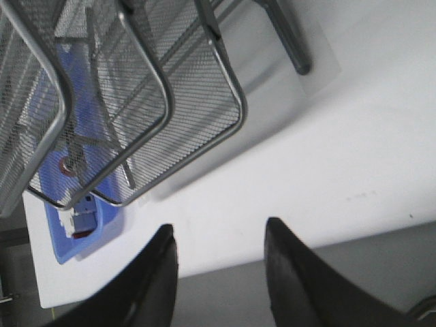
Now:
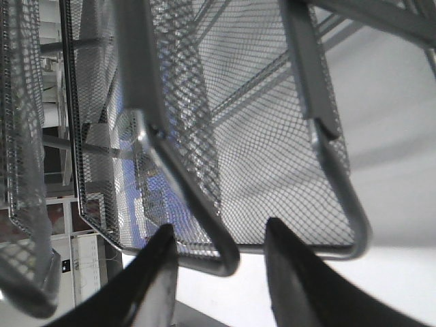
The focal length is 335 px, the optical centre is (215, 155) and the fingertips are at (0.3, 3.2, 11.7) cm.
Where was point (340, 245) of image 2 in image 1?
[232, 124]
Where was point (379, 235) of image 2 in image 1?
[257, 135]
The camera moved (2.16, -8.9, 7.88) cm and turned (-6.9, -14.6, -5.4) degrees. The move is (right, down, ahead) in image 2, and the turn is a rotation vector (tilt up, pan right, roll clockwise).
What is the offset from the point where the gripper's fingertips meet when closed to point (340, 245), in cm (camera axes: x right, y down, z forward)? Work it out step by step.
In image 1: (232, 124)
Lens distortion: small
Corrected for the turn = (232, 124) rotated by (6.9, 14.6, 5.4) degrees = (327, 86)
Parallax in y = 86 - 245 = -159 px
Pixels from centre = 86 - 155 = -69 px
Depth = (focal length * move down - pixels from centre * move ahead) / parallax = (335 * (-8.9) - (-69) * 7.88) / (-159) = (-2981.5 - (-543.72)) / (-159) = -2437.78 / (-159) = 15.3 cm
Right of the camera = (x - centre x) * depth / focal length = (340 - 215) * 15.3 / 335 = 5.7 cm
Down from the camera = (y - centre y) * depth / focal length = (245 - 155) * 15.3 / 335 = 4.1 cm
Offset = (right, down, depth) - fingertips = (5.7, 4.1, 15.3) - (0.3, 3.2, 11.7) = (5.4, 0.9, 3.6) cm
Between the fingers? no
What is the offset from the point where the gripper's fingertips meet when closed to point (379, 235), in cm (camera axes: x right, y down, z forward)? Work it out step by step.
In image 1: (257, 135)
Lens distortion: small
Corrected for the turn = (257, 135) rotated by (6.9, 14.6, 5.4) degrees = (354, 100)
Parallax in y = 100 - 235 = -135 px
Pixels from centre = 100 - 155 = -55 px
Depth = (focal length * move down - pixels from centre * move ahead) / parallax = (335 * (-8.9) - (-55) * 7.88) / (-135) = (-2981.5 - (-433.4)) / (-135) = -2548.1 / (-135) = 18.9 cm
Right of the camera: about 9.1 cm
Down from the camera: about 4.4 cm
Offset = (right, down, depth) - fingertips = (9.1, 4.4, 18.9) - (0.3, 3.2, 11.7) = (8.8, 1.2, 7.2) cm
Between the fingers? no
